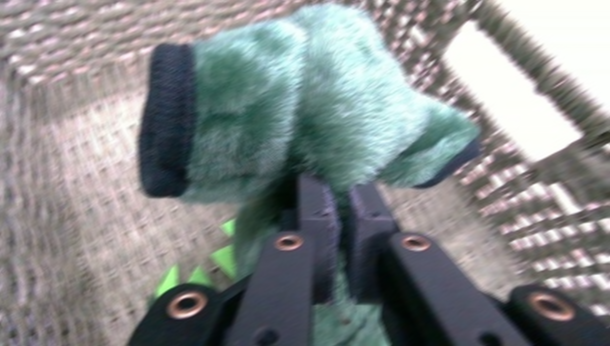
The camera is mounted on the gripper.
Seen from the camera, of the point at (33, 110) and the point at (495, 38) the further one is the point at (33, 110).
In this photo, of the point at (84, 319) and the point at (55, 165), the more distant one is the point at (55, 165).
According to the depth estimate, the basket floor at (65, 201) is 21 cm from the camera.
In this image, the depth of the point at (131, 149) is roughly 23 cm.
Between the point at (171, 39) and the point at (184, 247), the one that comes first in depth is the point at (184, 247).
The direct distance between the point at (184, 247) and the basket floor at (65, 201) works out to 9 cm.
